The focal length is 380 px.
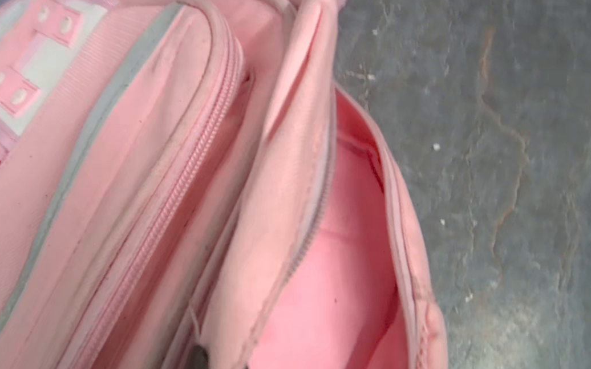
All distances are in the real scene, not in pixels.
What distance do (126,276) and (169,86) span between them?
0.231 feet

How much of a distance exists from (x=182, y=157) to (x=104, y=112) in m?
0.053

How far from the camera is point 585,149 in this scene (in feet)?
1.126

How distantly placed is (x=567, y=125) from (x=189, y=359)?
0.360 m

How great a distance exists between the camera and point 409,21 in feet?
1.243

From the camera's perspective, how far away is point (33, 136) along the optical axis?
0.615ft

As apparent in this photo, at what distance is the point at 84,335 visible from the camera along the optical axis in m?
0.122

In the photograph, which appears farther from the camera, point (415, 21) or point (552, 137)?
point (415, 21)

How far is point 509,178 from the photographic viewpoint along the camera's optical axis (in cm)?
33.1

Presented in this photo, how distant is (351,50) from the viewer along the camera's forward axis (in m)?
0.365

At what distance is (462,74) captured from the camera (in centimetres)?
36.1

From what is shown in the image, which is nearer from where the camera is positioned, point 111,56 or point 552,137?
point 111,56

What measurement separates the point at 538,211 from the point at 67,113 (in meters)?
0.329

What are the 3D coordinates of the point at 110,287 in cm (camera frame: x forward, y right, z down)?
(12.3, -6.3, 3.3)

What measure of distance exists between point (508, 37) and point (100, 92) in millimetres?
357

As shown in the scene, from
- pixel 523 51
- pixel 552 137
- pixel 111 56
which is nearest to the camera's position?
pixel 111 56

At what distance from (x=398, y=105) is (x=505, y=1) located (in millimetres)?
151

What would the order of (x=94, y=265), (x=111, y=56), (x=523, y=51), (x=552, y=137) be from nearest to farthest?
(x=94, y=265)
(x=111, y=56)
(x=552, y=137)
(x=523, y=51)

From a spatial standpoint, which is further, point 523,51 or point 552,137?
point 523,51

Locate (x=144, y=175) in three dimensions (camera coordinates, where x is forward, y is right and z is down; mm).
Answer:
(135, -57, -3)

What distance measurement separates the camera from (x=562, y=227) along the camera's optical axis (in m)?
0.321

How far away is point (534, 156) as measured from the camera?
13.34 inches

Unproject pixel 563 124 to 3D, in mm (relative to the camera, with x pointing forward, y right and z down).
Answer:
(350, 205, -48)
